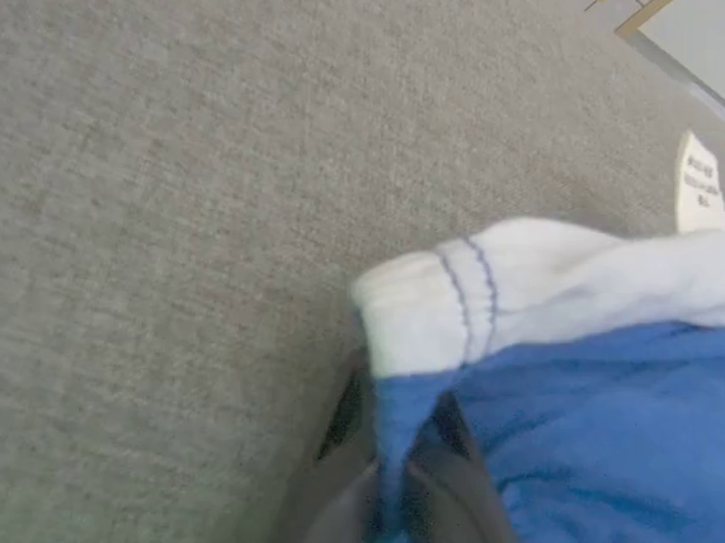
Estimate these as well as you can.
So how much further back is the surface at [523, 80] than the surface at [75, 296], then in centimeters?
=> 7.8 centimetres
Is it the surface at [398, 388] or the surface at [400, 185] that's closer to the camera?
=> The surface at [398, 388]
Tell me the distance between the camera and the surface at [569, 491]. Answer in centimeters.
=> 10.8 centimetres
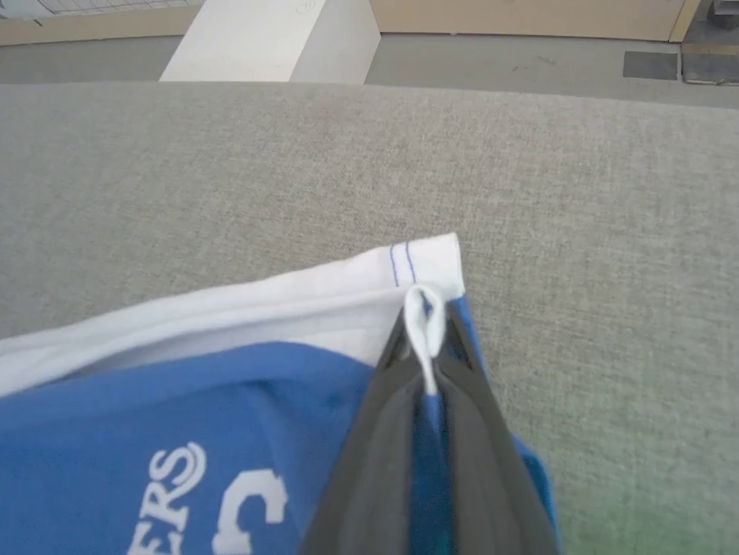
So how much further back is the white box seen at [276, 38] than the surface at [427, 225], then in centimeters?
=> 38.8 centimetres
Is it the surface at [590, 134] or the surface at [78, 206] that's closer to the camera?
=> The surface at [590, 134]
Tell me the distance between the camera and the surface at [734, 215]. Answer in centimeters.
=> 9.1 centimetres
